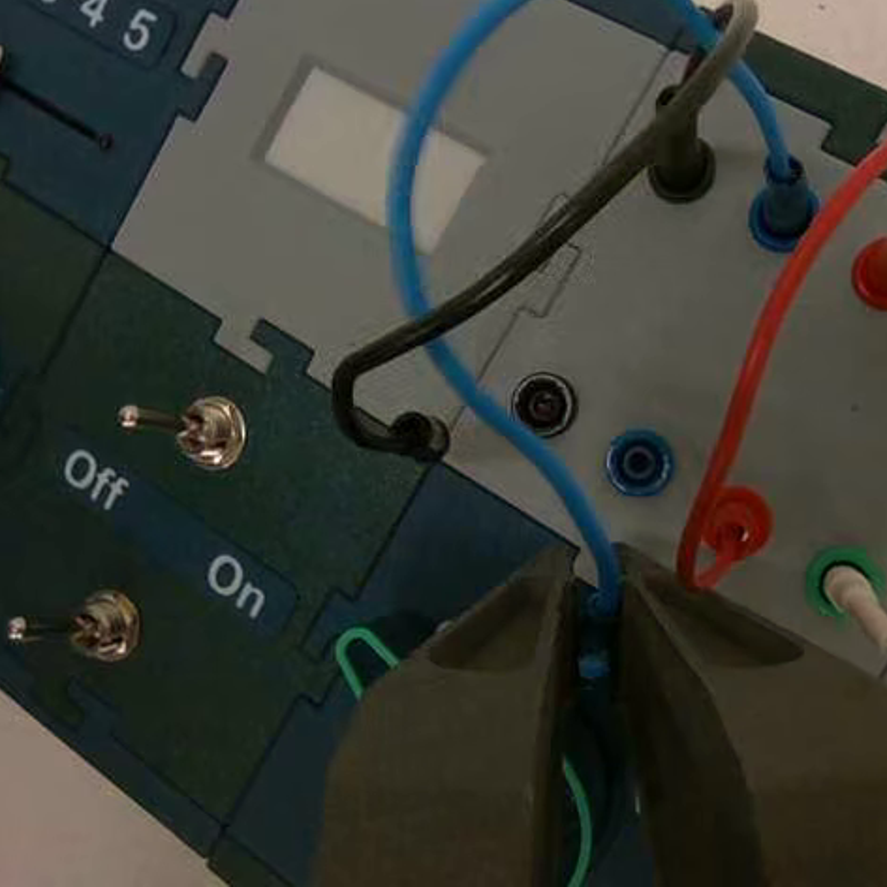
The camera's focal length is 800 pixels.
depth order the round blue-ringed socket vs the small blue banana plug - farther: The round blue-ringed socket
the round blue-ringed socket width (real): 0.014 meters
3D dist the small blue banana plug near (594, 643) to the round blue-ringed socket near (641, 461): 0.046 meters
